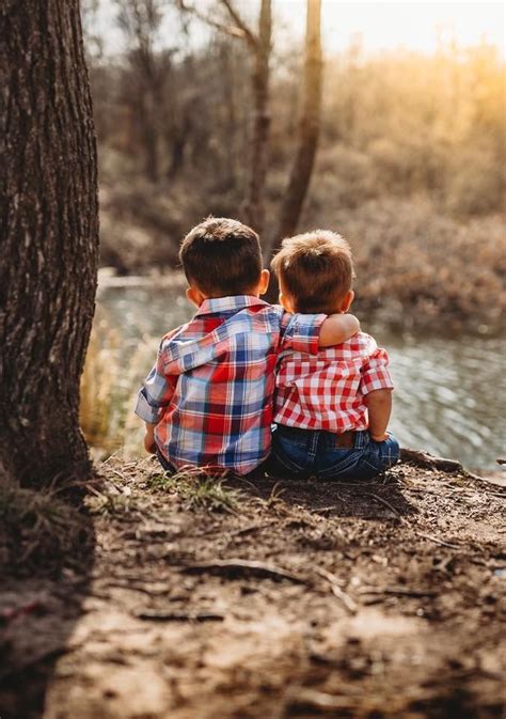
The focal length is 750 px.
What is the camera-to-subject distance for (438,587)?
2066 millimetres

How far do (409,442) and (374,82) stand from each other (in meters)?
23.4

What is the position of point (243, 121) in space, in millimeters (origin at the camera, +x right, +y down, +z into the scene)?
(-261, -6854, 21672)

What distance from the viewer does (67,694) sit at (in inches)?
58.7

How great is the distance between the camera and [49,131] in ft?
8.32

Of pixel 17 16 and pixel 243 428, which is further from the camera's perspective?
pixel 243 428

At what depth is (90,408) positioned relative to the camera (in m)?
5.78

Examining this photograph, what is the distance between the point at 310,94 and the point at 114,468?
11.8 feet

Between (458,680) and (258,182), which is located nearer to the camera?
(458,680)

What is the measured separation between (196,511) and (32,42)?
1.63m

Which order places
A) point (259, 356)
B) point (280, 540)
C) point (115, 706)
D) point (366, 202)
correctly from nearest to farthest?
point (115, 706), point (280, 540), point (259, 356), point (366, 202)

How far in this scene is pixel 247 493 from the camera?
276 cm

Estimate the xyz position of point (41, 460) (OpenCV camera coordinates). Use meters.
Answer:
(-0.76, 0.36, 2.69)

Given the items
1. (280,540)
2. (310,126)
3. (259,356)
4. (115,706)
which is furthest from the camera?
(310,126)

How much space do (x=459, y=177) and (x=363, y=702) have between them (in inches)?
768

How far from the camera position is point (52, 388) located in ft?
8.82

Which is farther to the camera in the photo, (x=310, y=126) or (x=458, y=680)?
(x=310, y=126)

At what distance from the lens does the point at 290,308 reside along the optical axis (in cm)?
320

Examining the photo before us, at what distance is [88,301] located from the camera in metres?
2.78

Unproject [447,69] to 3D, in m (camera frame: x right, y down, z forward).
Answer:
(6.94, -10.30, 26.80)

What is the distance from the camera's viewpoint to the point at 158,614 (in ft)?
5.96

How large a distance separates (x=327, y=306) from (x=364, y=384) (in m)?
0.36

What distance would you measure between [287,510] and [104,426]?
3.51 m
